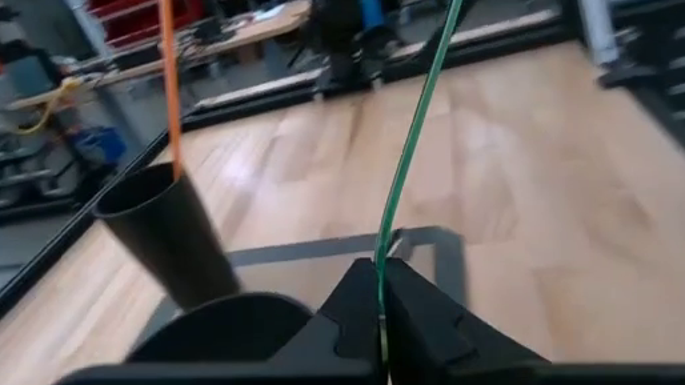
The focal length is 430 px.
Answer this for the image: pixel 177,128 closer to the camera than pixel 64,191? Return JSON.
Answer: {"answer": true}
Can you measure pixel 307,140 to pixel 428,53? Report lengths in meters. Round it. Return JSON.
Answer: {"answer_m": 0.26}
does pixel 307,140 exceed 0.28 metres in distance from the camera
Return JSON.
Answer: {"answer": true}
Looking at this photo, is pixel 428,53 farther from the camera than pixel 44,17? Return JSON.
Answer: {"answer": false}
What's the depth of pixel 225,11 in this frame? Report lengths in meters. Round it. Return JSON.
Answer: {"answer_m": 4.86}
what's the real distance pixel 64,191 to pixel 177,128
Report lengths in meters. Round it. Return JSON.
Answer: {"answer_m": 3.21}
